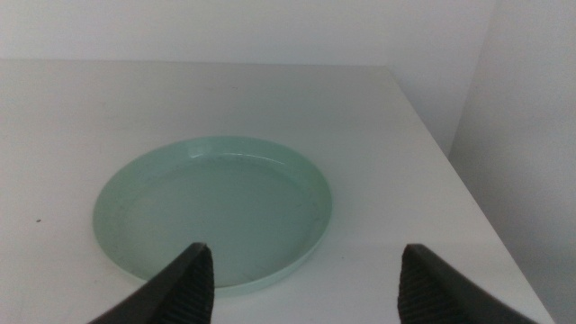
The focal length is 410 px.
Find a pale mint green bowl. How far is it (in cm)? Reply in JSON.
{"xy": [227, 192], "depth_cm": 36.1}
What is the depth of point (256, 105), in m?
0.506
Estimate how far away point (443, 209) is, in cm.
34.8
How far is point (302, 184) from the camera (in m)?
0.369
